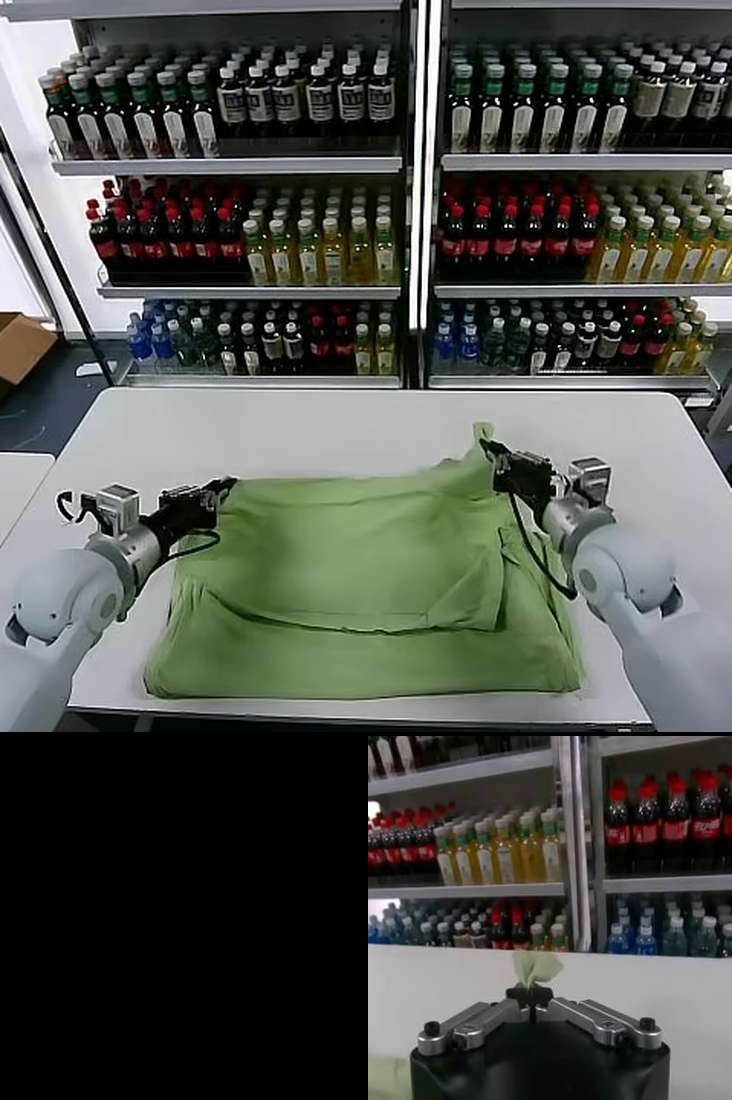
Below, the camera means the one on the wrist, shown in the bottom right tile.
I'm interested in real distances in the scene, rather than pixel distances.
The Euclidean distance from the spot at 640,935 to the spot at 376,819 measures 102 cm.
The spot at 522,787 appears at a camera distance of 121 cm.
The scene depth at the spot at 680,1081 is 27 cm.
In the real scene, the spot at 680,1081 and the spot at 706,1026 are separated by 7 cm, point to point.
The nearer to the camera, of the spot at 640,935 and the spot at 376,819, is the spot at 640,935.
From the lens, the spot at 393,758 is about 99 cm away.
